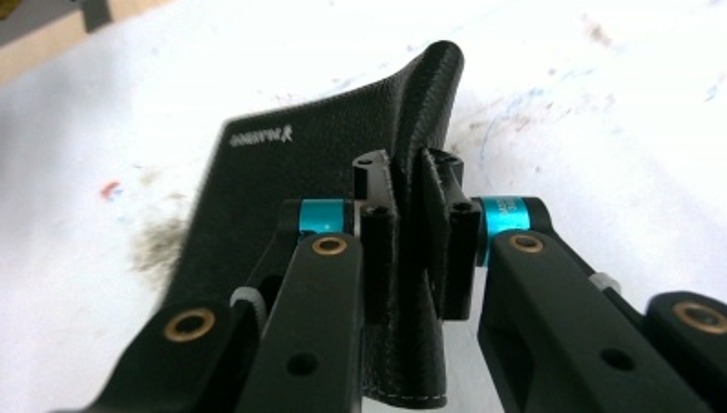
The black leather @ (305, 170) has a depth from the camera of 14.3 cm.
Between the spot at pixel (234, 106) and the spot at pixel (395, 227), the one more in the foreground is the spot at pixel (395, 227).
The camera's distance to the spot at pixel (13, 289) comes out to 17.9 cm.
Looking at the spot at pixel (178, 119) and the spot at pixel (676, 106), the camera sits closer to the spot at pixel (676, 106).
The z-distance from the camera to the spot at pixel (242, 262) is 13.4 cm.
